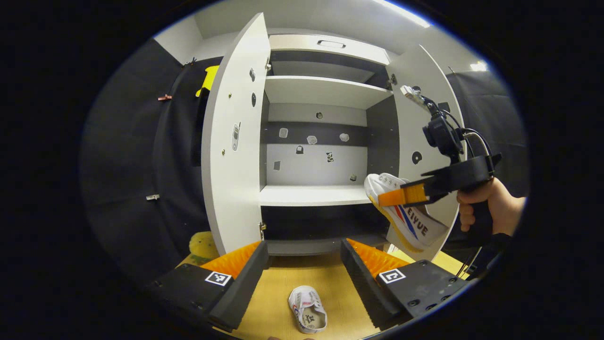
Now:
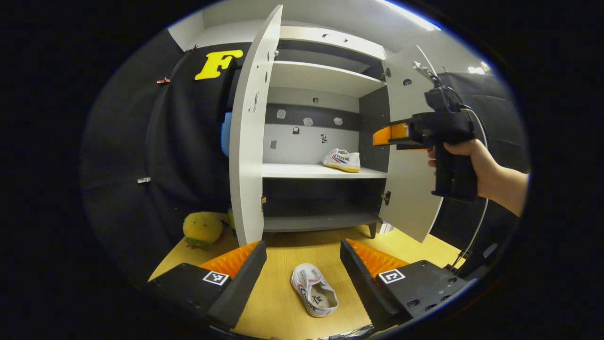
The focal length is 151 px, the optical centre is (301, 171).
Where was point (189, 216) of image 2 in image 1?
[195, 236]
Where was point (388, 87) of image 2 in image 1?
[394, 96]
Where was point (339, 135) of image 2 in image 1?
[346, 153]
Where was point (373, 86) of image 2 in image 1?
[380, 95]
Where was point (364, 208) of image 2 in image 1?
[371, 230]
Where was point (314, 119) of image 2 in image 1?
[318, 136]
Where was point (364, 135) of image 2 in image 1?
[373, 150]
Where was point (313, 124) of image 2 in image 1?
[317, 142]
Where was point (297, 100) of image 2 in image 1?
[299, 117]
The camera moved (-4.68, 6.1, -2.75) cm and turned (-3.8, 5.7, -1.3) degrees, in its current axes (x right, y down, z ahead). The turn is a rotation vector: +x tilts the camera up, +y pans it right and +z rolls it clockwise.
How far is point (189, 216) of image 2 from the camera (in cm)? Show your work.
Match in image 1: (195, 236)
Lens distortion: too large to triangulate
Estimated depth: about 46.3 cm
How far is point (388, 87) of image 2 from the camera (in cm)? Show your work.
Match in image 1: (394, 96)
Lens distortion: too large to triangulate
Estimated depth: about 45.4 cm
